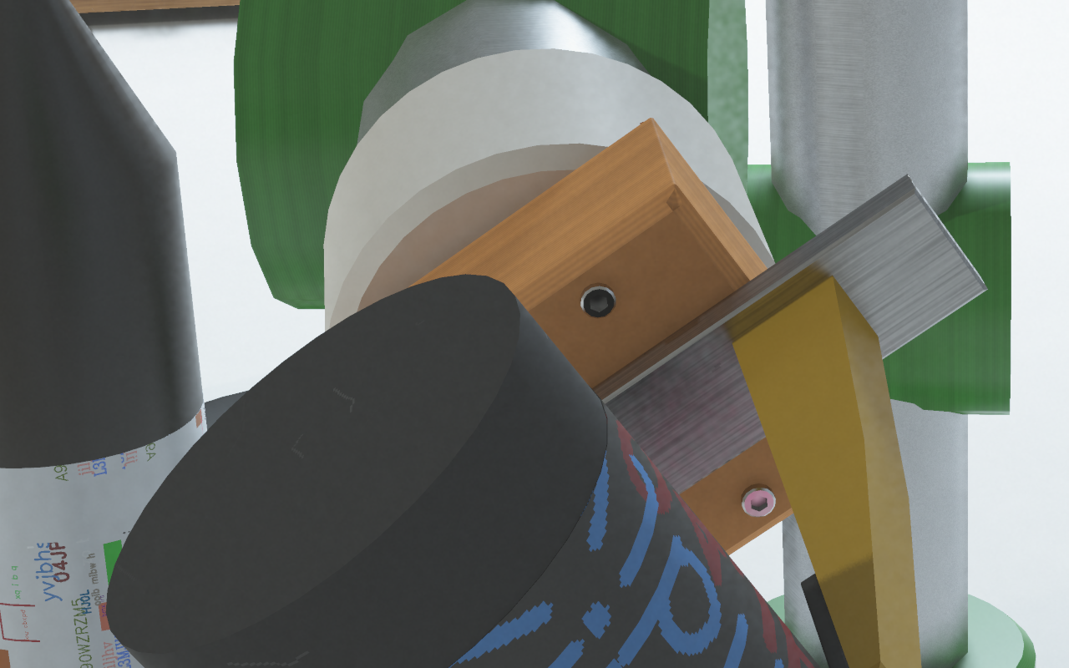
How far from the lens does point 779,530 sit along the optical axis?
1032 millimetres

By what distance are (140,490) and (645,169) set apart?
41.5 cm

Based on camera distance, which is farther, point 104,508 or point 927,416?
point 927,416

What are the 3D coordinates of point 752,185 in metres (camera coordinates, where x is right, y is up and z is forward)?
(0.069, 0.047, 0.798)

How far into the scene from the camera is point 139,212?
72.4 cm

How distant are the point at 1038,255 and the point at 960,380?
0.584m

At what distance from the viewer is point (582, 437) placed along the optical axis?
248 mm

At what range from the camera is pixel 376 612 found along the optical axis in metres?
0.234

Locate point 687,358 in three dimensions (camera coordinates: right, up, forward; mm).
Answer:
(21, -3, 349)

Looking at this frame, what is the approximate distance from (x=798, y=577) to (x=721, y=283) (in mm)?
493

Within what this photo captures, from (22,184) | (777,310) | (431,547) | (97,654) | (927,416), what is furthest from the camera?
(927,416)

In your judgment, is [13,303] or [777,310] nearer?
[777,310]

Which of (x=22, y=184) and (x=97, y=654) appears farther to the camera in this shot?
(x=97, y=654)

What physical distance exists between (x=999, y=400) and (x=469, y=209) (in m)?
0.443

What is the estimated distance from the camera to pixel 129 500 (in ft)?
2.434

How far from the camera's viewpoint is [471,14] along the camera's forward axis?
0.453 meters

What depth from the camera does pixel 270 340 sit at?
1.291 meters

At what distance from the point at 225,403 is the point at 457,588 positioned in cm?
93.3

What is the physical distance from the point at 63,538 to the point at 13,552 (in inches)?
0.61

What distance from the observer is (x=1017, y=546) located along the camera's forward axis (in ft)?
3.297

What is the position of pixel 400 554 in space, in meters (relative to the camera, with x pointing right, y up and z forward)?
(-0.012, -0.020, 0.233)

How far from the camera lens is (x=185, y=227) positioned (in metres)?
1.489

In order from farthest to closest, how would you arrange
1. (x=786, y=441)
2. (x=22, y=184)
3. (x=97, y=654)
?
(x=97, y=654), (x=22, y=184), (x=786, y=441)
